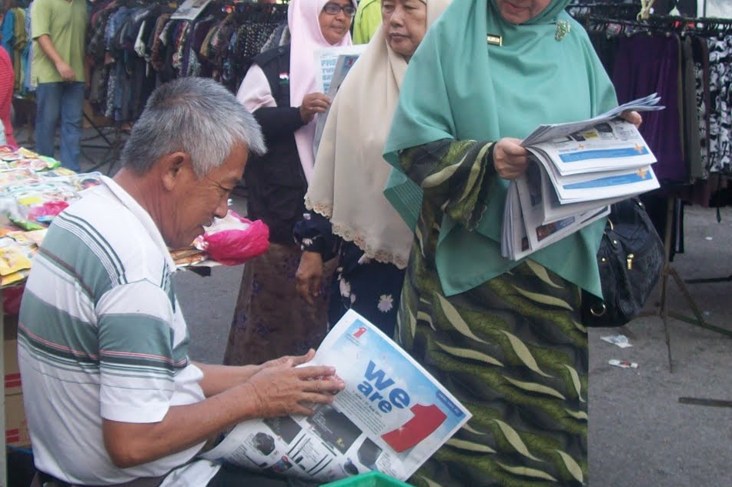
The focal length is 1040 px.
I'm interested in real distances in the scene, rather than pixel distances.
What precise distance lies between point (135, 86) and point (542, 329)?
7.94m

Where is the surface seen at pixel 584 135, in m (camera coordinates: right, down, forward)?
(0.51, -0.25, 2.41)

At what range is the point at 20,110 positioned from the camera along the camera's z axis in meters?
13.1

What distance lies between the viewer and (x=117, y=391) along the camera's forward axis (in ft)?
6.08

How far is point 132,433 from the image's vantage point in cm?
187

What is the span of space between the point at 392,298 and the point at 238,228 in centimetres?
53

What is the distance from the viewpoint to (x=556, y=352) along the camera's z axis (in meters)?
2.64

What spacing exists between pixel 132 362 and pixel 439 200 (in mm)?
1010

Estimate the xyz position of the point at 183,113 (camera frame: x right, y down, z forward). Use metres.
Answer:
(-0.36, -0.26, 2.04)

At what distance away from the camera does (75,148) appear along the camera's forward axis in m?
9.32

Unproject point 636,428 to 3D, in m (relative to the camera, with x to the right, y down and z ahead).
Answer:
(1.23, 0.84, 4.70)

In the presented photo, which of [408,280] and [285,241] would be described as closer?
[408,280]

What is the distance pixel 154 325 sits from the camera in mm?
1867

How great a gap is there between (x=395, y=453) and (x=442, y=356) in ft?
2.44

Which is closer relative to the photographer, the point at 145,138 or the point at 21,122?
the point at 145,138

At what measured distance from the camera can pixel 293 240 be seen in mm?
3952

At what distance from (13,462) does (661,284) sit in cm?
412

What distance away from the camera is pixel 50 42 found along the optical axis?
9.00m

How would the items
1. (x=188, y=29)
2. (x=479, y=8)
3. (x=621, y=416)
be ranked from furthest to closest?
(x=188, y=29), (x=621, y=416), (x=479, y=8)

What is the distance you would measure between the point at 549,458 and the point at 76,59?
7.60 meters

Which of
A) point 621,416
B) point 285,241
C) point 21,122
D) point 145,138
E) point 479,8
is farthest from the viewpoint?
point 21,122

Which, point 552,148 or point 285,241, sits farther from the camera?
point 285,241

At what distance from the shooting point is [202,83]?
2183 mm
